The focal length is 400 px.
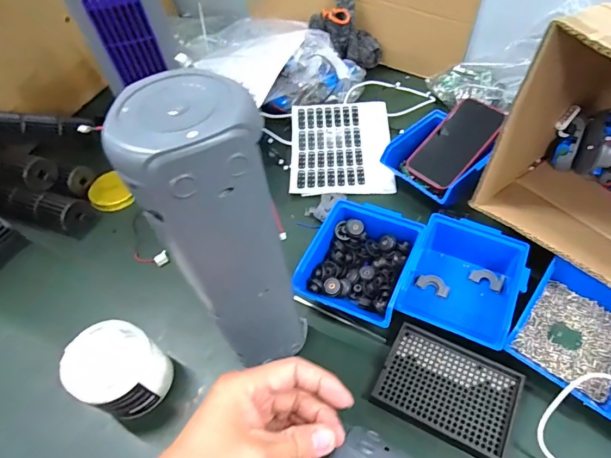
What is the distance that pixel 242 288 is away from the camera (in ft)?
1.090

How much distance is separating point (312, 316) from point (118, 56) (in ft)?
1.163

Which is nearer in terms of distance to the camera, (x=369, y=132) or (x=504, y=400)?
(x=504, y=400)

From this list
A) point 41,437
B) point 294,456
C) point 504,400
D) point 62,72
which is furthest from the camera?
point 62,72

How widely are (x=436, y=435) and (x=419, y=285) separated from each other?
16.7 centimetres

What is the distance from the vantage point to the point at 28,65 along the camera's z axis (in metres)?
0.674

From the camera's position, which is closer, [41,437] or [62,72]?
[41,437]

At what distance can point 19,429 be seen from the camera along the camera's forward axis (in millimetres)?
601

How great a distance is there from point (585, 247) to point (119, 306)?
0.620 meters

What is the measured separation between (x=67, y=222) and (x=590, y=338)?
0.664 m

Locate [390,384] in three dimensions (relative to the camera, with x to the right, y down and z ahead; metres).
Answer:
(0.091, 0.162, 0.414)

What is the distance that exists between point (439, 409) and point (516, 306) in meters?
0.132

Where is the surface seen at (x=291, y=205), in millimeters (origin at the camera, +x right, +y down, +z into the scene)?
(-18, -34, 596)

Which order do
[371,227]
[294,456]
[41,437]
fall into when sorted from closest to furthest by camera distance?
[294,456] → [371,227] → [41,437]

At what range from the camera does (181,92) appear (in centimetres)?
24.4

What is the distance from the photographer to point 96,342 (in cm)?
42.4

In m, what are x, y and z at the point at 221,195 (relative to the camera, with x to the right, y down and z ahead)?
(-0.048, -0.020, 0.243)

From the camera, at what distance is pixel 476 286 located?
477mm

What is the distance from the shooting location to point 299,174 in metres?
0.628

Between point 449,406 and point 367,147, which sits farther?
point 367,147

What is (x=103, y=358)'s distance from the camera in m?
0.420

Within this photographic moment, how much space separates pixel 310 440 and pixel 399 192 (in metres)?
0.386

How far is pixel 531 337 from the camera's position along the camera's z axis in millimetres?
417
